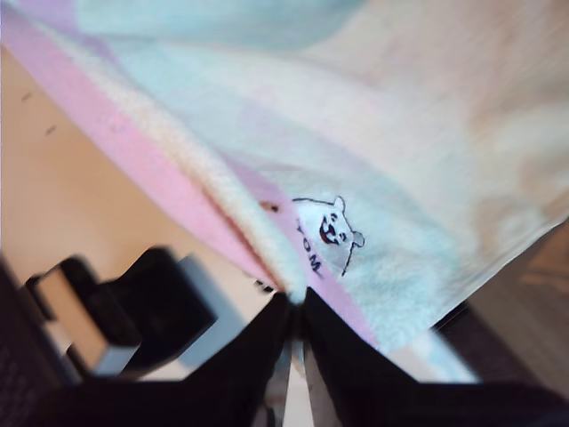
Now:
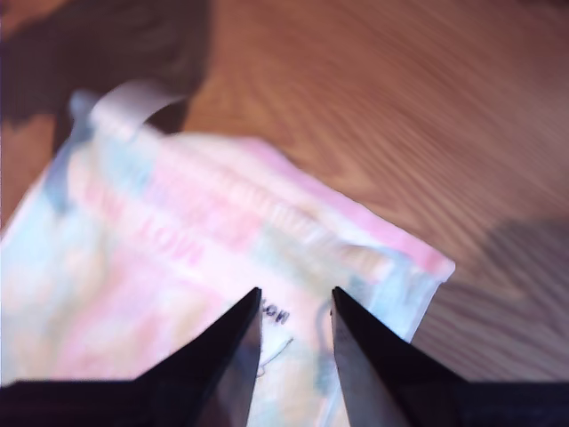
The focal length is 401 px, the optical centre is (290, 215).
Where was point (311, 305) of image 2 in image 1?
out of view
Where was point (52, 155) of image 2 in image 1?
out of view
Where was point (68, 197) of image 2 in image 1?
out of view
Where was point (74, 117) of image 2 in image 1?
out of view
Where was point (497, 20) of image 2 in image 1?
out of view
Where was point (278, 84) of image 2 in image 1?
out of view
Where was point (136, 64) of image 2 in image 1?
out of view
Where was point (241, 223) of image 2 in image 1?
out of view
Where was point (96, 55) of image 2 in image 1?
out of view
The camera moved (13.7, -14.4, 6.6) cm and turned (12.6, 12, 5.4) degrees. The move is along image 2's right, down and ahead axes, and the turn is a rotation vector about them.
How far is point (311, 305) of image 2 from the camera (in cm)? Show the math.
In image 1: out of view, so can't triangulate
Estimated depth ≈ 22.2 cm
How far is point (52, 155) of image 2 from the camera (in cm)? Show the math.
In image 1: out of view, so can't triangulate
Estimated depth ≈ 27.1 cm
